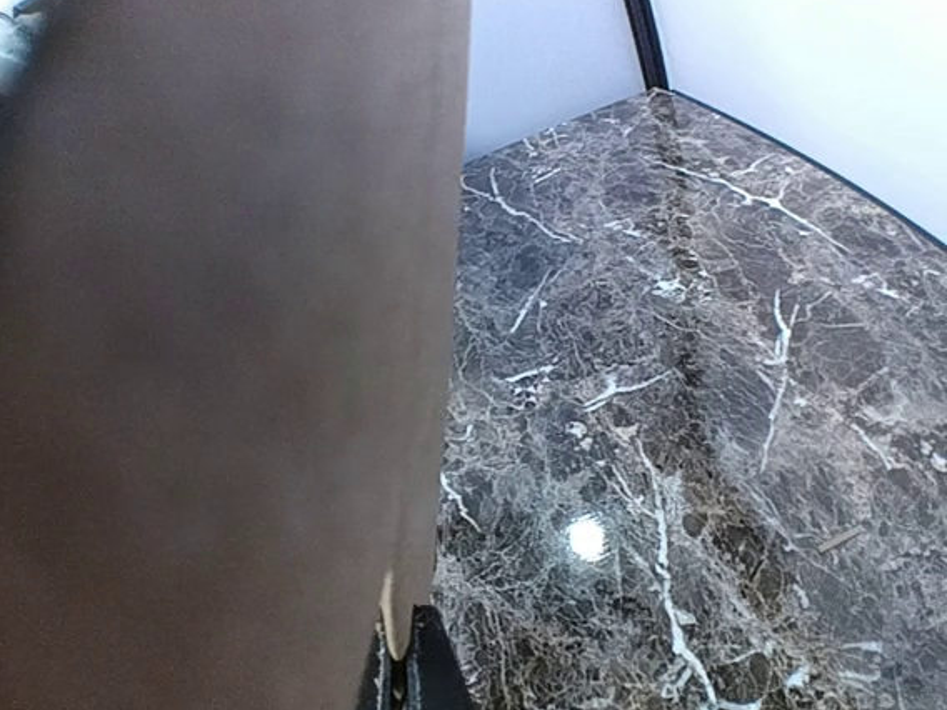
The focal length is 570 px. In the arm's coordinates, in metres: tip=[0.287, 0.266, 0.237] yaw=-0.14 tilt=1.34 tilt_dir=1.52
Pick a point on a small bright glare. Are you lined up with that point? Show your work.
Small bright glare: at (589, 540)
Going straight down, the gripper lands: below the image
Offset right in the image: about 0.033 m
Offset up in the image: about 0.129 m
Image right, in the arm's axes = (cos(yaw), sin(yaw)) = (cos(-0.14), sin(-0.14)) = (0.990, -0.140)
Image up, in the arm's axes = (-sin(yaw), cos(yaw)) = (0.140, 0.990)
Move = offset right * image right + offset up * image up = 0.033 * (0.990, -0.140) + 0.129 * (0.140, 0.990) = (0.051, 0.123) m
New position = tip + move = (0.287, 0.266) + (0.051, 0.123) = (0.338, 0.389) m
Length of the move = sqrt(0.051^2 + 0.123^2) = 0.133 m
Lined up (within 0.02 m)? 0.133 >= 0.02, so no
